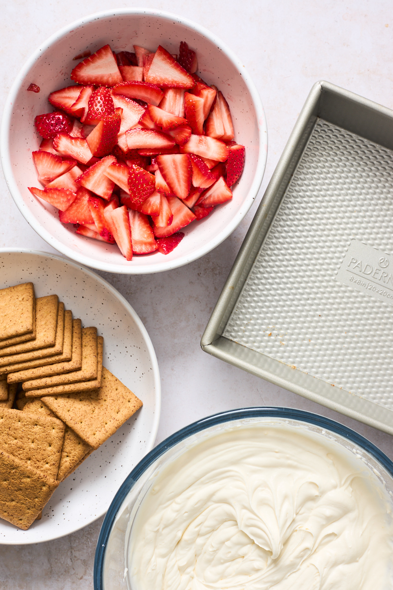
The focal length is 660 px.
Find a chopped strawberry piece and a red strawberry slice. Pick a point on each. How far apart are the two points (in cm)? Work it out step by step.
Chopped strawberry piece: pixel (140, 91), depth ~ 48.3 cm
Red strawberry slice: pixel (120, 229), depth ~ 49.0 cm
Gap in the image plane ~ 10.2 cm
Depth gap = 49.0 - 48.3 = 0.7 cm
Straight-line distance = sqrt(gap in the image plane**2 + depth gap**2) = sqrt(10.2**2 + 0.7**2) = 10.2 cm
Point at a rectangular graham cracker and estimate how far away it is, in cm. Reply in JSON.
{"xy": [96, 409], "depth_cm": 52.2}
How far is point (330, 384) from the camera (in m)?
0.527
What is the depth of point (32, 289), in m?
0.525
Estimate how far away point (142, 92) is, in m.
0.484
